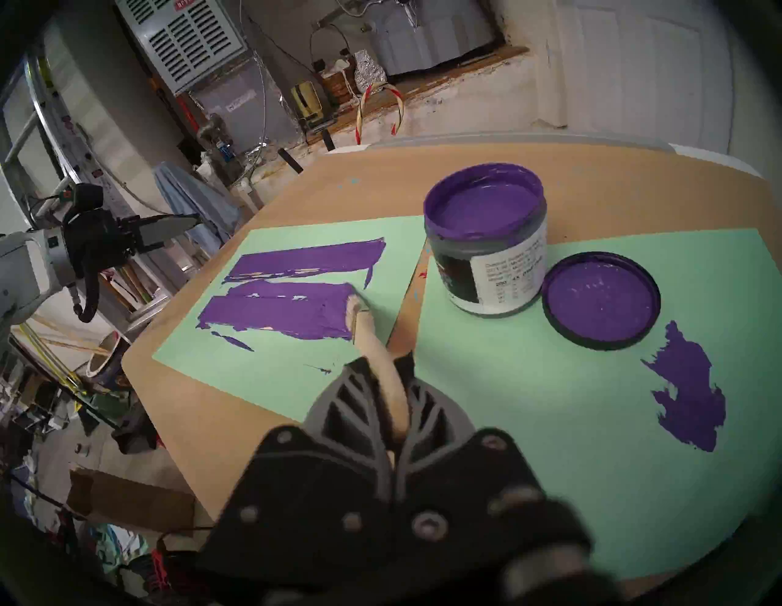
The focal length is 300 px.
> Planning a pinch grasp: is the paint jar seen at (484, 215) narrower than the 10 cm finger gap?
Yep
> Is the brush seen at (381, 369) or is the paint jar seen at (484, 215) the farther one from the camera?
paint jar
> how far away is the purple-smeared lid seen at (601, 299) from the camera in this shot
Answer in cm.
17.5
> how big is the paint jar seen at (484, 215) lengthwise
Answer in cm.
10.0
